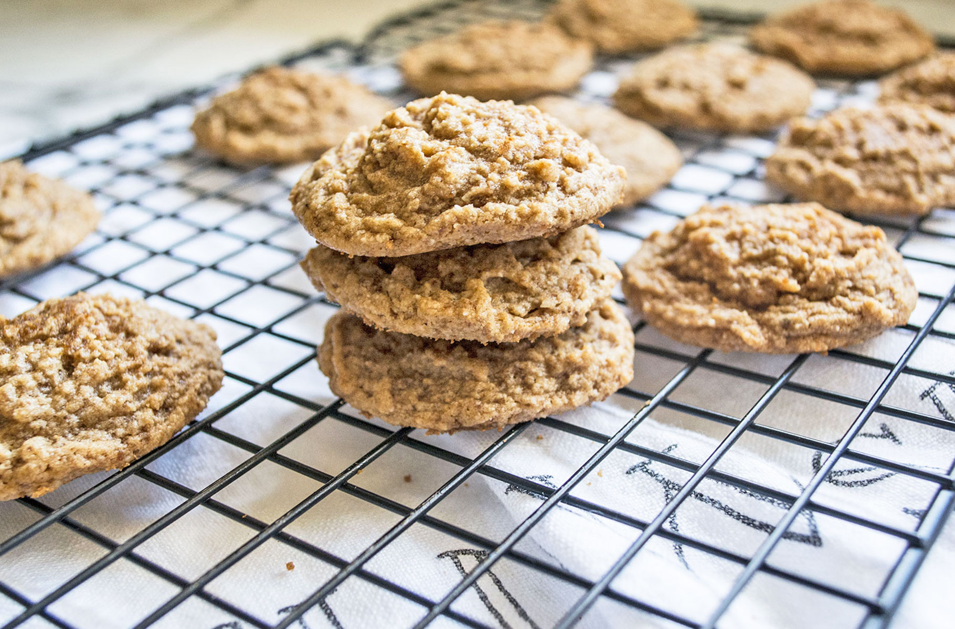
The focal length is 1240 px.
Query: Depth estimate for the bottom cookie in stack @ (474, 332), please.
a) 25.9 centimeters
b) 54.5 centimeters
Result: a)
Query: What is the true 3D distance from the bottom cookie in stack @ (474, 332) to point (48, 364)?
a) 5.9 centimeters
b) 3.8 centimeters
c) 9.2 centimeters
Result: c)
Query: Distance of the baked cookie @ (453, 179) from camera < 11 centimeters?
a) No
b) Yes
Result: a)
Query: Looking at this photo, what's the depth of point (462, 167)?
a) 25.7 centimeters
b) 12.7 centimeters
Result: a)
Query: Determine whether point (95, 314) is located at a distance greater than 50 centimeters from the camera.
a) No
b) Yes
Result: a)
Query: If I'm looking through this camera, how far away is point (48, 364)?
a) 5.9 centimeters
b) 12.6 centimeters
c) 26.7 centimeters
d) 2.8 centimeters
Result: c)
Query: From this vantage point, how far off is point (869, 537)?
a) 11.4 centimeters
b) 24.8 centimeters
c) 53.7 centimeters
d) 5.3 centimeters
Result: b)
